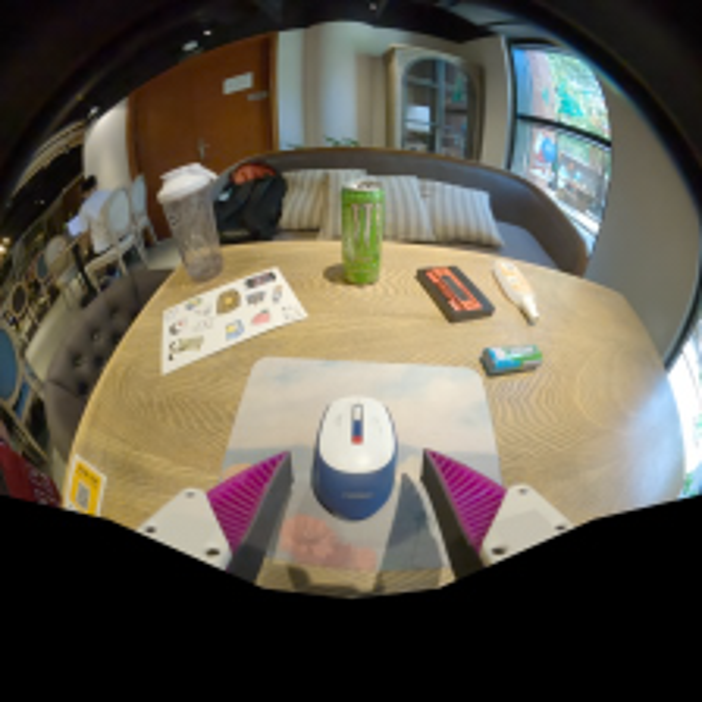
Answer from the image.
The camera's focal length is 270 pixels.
[request] A rope from the camera is just long enough to reach the computer mouse. Would it reach the tall cup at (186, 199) too? Format: JSON
[reply] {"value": "no"}
[request] With y measured upward from the image's bottom edge, is the y of the tall cup greater than the y of the computer mouse? Format: JSON
[reply] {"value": "yes"}
[request] Suppose a robot drags the tall cup a little to the right. Relative to the image, is that away from the centre or toward the centre? Format: JSON
[reply] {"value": "toward the centre"}
[request] Working up from the photo's lower edge, would the tall cup be met later than the computer mouse? Format: JSON
[reply] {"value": "yes"}
[request] If you nudge a selection box from the computer mouse to the tall cup on this image using arrow keys, do you press left or right? Format: JSON
[reply] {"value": "left"}
